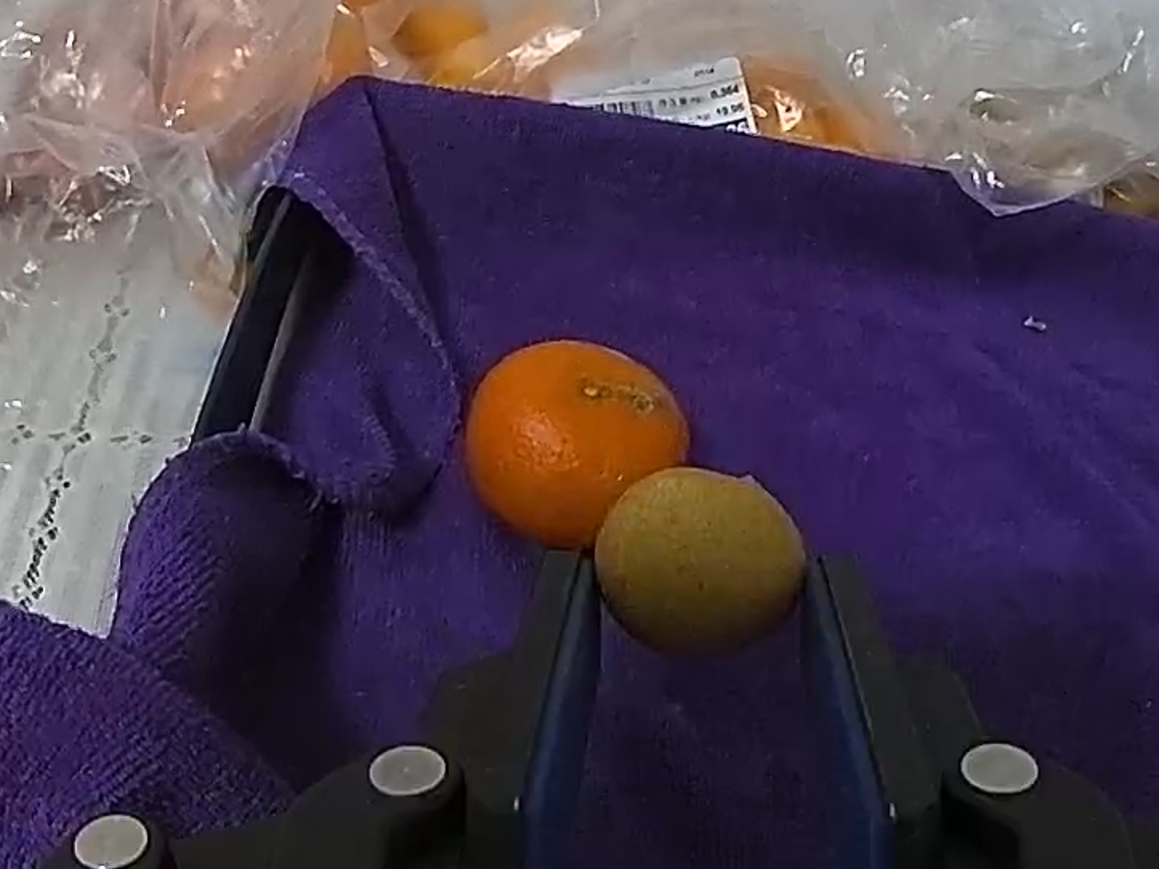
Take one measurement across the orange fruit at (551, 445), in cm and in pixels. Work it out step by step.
True span ≈ 3.8 cm
Endpoints: (484, 505), (642, 366)
Span in pixels = √((642 - 484)² + (505 - 366)²) = 210 px
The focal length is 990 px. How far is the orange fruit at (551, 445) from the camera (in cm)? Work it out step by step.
Distance = focal length × true span / span in pixels = 990 × 3.8 / 210 = 17.9 cm
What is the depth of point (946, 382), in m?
0.254
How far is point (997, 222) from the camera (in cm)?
28.1
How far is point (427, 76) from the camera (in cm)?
25.6
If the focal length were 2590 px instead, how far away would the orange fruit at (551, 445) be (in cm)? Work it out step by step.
Distance = focal length × true span / span in pixels = 2590 × 3.8 / 210 = 46.9 cm
